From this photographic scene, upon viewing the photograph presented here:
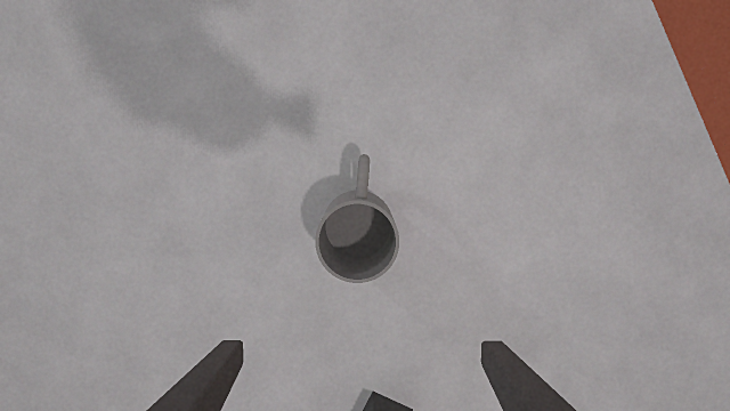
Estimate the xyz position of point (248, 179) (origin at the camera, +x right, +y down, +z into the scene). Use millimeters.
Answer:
(-114, -25, 483)

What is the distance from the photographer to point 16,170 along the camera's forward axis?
1.575 feet

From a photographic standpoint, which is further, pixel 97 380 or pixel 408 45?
pixel 97 380

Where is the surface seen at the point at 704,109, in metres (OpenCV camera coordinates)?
(0.765, -0.217, 1.116)

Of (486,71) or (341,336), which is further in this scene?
(341,336)

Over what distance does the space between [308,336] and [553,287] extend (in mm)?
253

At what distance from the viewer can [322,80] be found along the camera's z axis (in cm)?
47.1

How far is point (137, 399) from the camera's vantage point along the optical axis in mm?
512

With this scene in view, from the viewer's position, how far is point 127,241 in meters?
0.490

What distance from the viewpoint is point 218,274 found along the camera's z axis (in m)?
0.495

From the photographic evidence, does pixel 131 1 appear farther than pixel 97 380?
No

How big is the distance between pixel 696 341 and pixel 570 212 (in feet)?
0.629

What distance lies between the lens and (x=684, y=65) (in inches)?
43.42

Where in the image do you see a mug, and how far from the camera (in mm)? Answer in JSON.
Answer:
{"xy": [357, 233], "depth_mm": 487}

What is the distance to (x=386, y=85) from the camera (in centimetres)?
47.2

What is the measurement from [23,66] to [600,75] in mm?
547

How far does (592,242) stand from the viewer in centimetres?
49.4

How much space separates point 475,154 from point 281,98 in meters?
0.195
